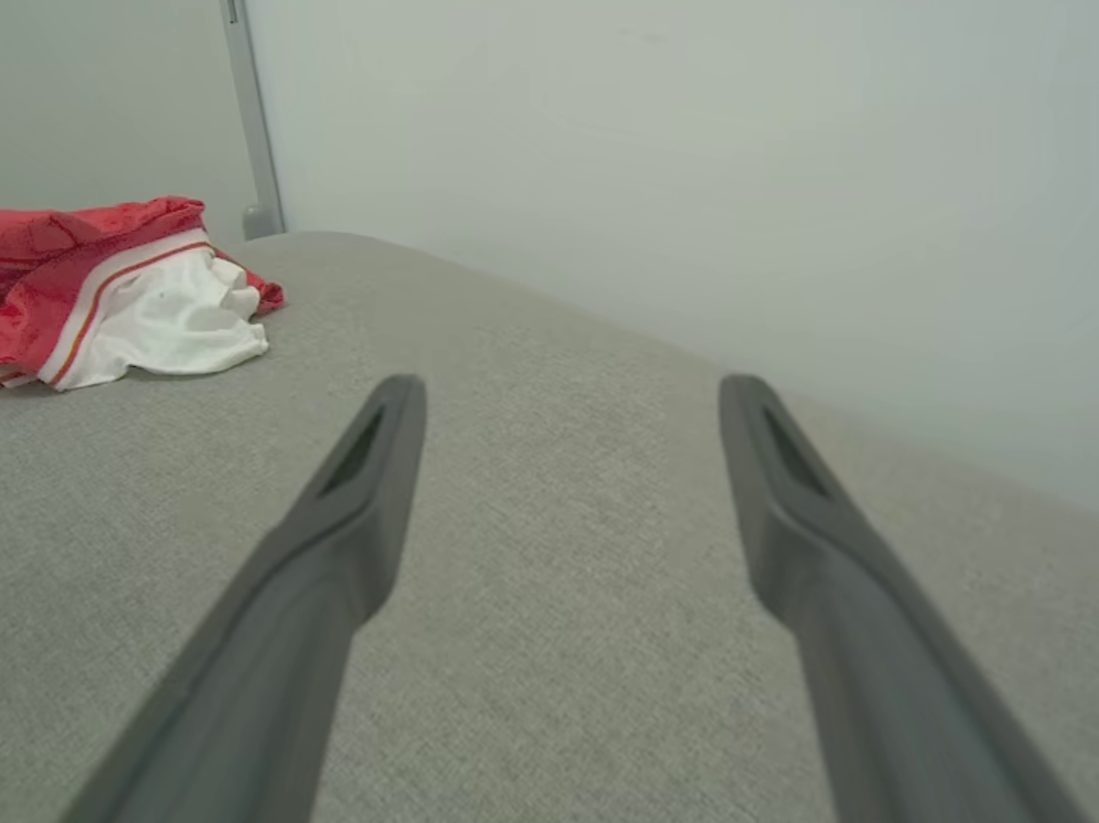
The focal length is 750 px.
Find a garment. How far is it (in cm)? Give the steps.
Position in the image: (64, 297)
Endpoints: (51, 212), (79, 385)
Size in the image = sqrt((79 - 51)^2 + (385 - 212)^2) = 175 px
Actual size ≈ 9.9 cm
Depth = focal length * actual size / size in the image = 750 * 9.9 / 175 = 42.4 cm
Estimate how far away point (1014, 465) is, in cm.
54.0
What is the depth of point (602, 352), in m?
0.473
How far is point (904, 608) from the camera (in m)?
0.070
